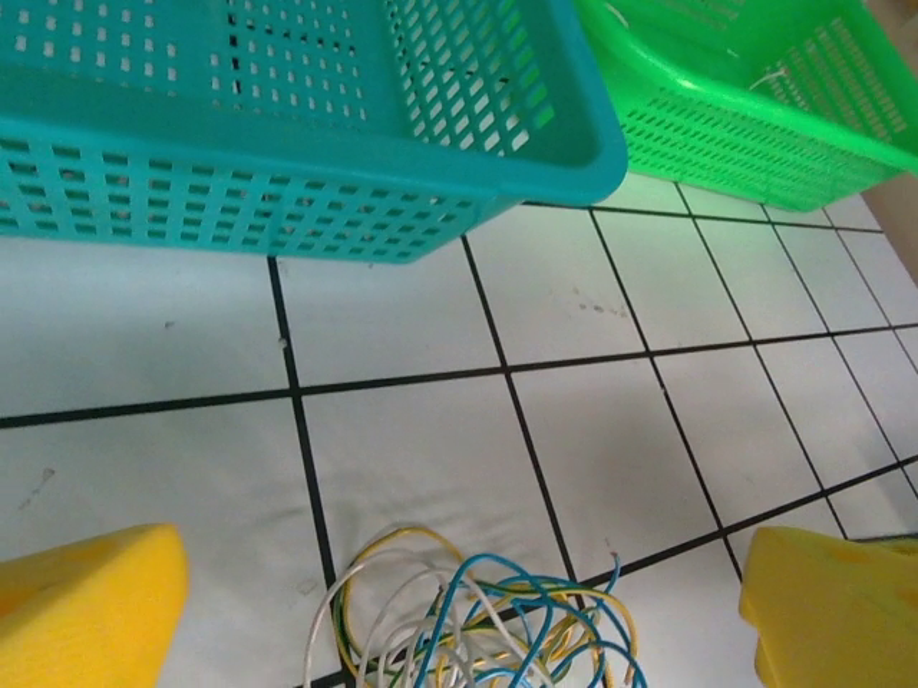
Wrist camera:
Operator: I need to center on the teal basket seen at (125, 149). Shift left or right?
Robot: left
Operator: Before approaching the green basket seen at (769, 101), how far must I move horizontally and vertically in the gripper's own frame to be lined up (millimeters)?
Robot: Shift 163 mm right and 57 mm up.
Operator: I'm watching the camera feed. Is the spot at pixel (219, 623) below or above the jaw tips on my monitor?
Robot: In the frame, the spot at pixel (219, 623) is below the jaw tips.
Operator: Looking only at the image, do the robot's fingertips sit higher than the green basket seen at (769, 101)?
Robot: No.
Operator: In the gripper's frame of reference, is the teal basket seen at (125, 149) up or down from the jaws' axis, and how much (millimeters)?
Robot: Just 57 mm up.
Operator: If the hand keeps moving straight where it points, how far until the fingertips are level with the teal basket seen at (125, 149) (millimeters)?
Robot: I'd say 56 mm.
